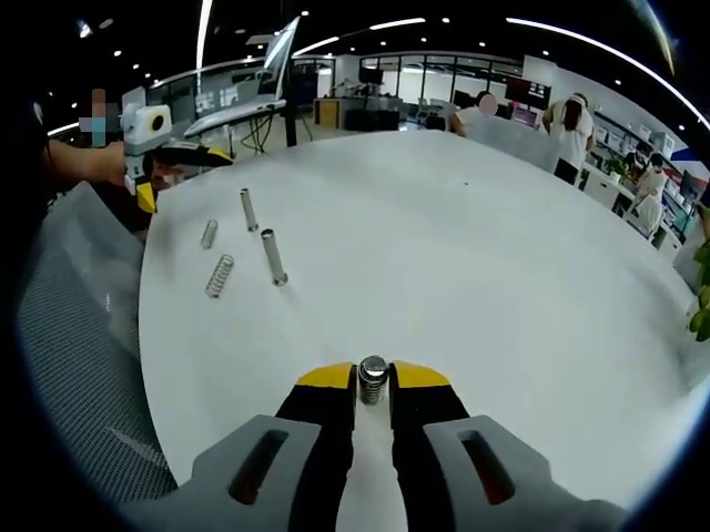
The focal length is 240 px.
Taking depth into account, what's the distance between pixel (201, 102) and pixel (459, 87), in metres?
5.655 m
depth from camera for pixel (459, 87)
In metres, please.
3.885 m
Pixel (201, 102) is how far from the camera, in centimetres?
315.8 cm
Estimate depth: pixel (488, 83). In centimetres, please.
327.4 cm
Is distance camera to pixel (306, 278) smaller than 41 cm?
yes
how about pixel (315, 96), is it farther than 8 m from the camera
no
